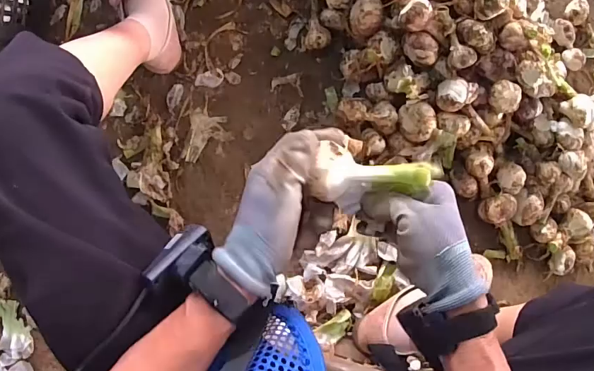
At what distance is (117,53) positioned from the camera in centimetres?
47.9

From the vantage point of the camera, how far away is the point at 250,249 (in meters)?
0.327

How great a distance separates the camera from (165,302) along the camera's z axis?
0.331m

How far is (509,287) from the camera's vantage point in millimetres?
656

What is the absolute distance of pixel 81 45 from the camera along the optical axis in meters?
0.425

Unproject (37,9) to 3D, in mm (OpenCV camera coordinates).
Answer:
(-463, -321, 636)

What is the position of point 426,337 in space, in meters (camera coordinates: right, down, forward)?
(0.111, 0.131, 0.352)

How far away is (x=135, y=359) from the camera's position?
306 millimetres

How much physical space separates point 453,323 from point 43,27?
0.781 meters

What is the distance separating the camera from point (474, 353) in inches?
11.99

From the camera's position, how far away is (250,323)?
0.362 metres

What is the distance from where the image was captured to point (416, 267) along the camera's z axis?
1.124 feet

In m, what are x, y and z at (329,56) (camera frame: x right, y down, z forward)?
(0.050, -0.211, 0.691)

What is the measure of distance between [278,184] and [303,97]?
1.237 feet

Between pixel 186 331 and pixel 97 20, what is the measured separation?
1.911ft
